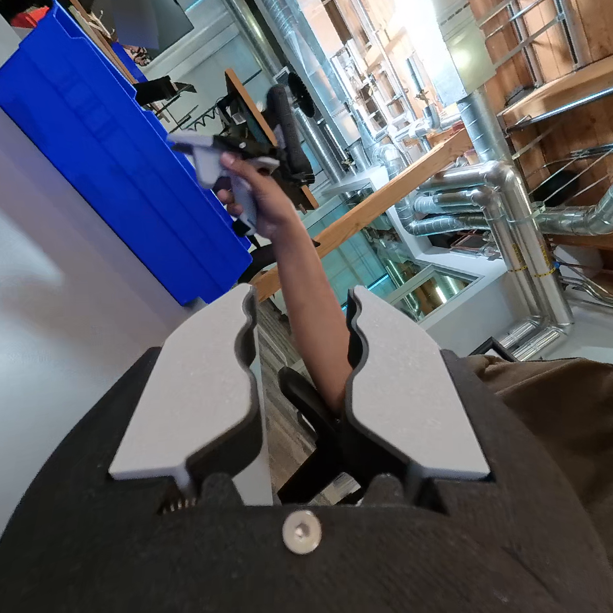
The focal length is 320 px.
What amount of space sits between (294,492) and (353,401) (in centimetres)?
44.8

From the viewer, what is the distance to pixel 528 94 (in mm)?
2826

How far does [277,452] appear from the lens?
89.23 inches

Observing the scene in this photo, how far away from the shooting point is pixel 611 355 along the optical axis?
257.7cm

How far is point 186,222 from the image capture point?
34.9cm

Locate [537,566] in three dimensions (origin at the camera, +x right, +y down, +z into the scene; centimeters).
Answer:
(3.5, 4.0, 4.9)

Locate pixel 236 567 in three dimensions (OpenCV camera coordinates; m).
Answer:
(-0.010, 0.037, 0.046)

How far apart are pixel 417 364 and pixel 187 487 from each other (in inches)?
2.42

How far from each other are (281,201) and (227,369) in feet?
1.300

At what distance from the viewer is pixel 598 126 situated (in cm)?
259.6

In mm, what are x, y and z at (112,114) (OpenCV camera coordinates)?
(-186, -182, 312)

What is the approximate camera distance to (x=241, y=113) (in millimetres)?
1701

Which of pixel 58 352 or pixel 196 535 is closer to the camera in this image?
pixel 196 535

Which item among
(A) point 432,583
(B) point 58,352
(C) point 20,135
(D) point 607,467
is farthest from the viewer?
(C) point 20,135

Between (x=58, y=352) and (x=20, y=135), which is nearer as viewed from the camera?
(x=58, y=352)

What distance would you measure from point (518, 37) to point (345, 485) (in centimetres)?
360.6

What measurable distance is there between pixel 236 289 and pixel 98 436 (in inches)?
2.55

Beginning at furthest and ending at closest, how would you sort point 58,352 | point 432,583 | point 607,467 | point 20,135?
point 20,135 → point 607,467 → point 58,352 → point 432,583

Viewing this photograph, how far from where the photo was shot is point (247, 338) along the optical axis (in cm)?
9.8

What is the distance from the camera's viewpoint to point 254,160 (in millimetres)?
440

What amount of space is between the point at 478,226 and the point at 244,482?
12.082ft

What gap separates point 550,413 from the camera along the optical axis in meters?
0.323
